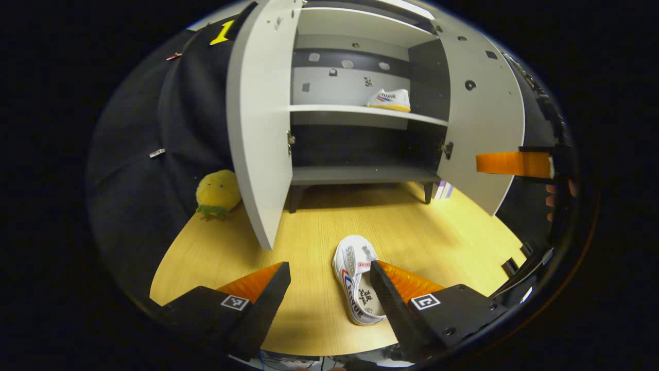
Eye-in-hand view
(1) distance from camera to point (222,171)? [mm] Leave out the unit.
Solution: 449
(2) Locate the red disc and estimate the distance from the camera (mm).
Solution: not in this picture
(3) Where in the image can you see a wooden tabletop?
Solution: (309,226)
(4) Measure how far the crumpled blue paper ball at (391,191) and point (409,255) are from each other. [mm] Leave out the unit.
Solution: can't see any crumpled blue paper ball
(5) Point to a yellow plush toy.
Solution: (218,192)
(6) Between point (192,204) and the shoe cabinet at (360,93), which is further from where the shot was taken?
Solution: point (192,204)
